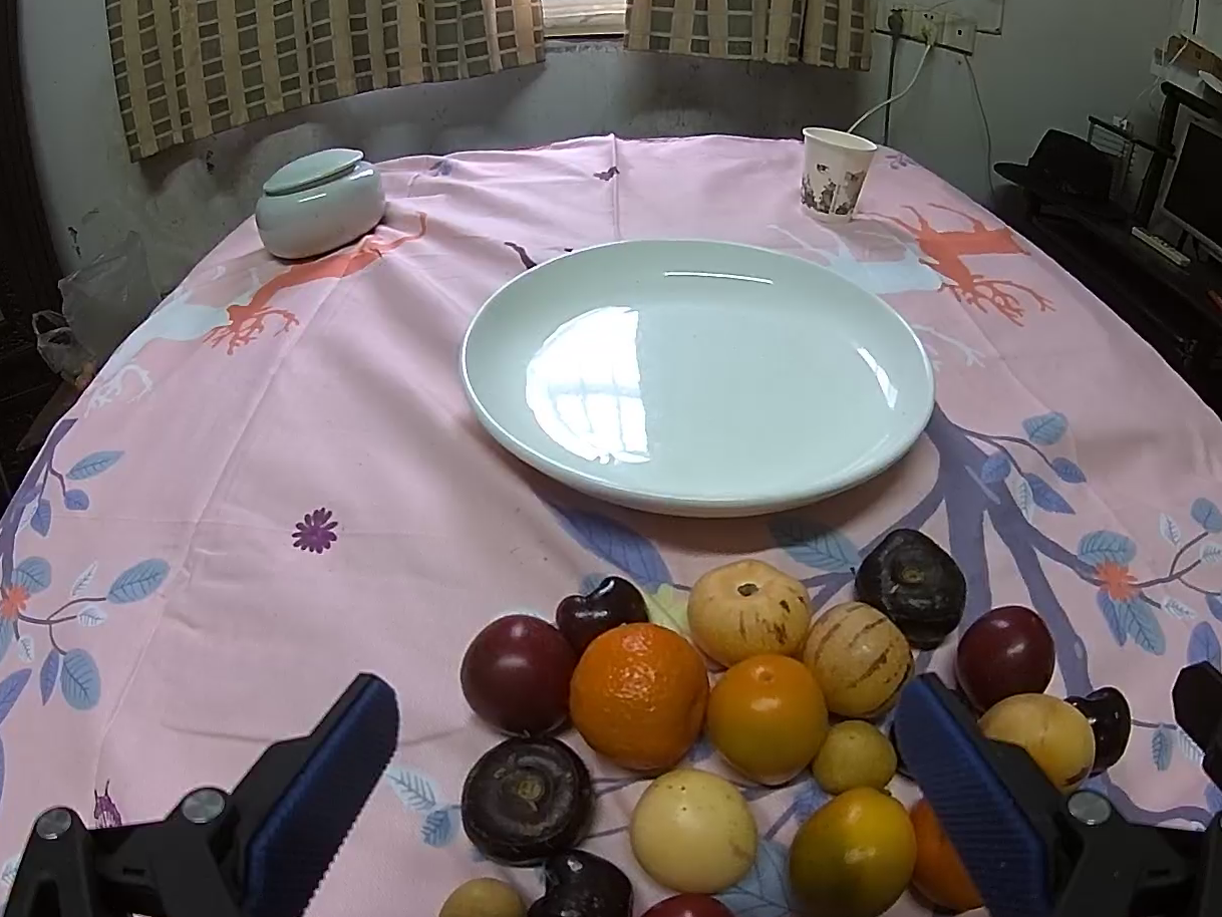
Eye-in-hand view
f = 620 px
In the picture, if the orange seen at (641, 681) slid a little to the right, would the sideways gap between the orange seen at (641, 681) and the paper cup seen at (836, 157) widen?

no

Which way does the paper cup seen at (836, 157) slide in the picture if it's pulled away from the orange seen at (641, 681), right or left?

right

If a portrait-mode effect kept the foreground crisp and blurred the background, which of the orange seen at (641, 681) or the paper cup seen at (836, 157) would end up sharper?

the orange

